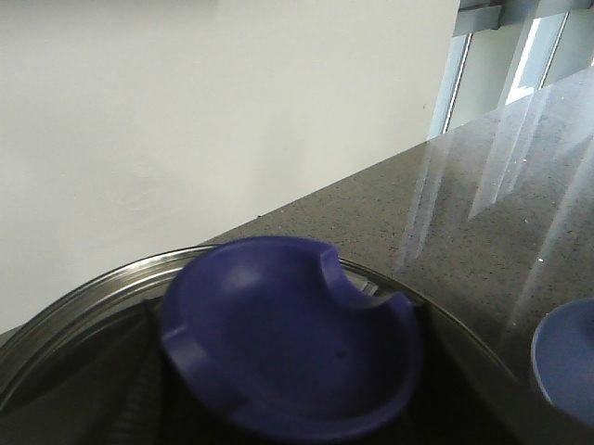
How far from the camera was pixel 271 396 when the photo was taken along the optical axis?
91 millimetres

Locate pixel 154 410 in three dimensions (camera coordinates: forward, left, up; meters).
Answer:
(0.084, 0.026, -0.038)

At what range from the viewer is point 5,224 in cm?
34.3

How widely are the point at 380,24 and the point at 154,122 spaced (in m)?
0.297

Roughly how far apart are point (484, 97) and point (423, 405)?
1.541 m

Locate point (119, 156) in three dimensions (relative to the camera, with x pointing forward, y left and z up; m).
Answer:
(0.380, 0.147, 0.040)

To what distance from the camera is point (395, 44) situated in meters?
0.570

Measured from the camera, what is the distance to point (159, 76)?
1.230 feet

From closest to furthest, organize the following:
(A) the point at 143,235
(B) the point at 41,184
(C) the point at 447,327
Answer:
1. (C) the point at 447,327
2. (B) the point at 41,184
3. (A) the point at 143,235

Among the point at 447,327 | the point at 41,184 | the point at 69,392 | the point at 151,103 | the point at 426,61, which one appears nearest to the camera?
the point at 69,392

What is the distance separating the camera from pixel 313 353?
99 millimetres

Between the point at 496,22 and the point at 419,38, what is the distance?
956 mm

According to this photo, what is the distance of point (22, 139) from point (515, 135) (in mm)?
720

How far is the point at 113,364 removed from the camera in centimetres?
7.9

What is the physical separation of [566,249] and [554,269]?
0.046m

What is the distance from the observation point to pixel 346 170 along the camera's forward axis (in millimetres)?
615

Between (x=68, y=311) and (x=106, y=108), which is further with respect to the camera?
(x=106, y=108)

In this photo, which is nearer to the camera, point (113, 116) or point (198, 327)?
point (198, 327)

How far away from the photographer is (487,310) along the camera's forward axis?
435 millimetres

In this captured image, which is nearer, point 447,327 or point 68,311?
point 447,327

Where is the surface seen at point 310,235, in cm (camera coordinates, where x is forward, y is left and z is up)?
(51.0, -1.4, -3.5)

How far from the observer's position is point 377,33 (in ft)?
1.762

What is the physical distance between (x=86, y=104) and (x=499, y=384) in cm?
34.7
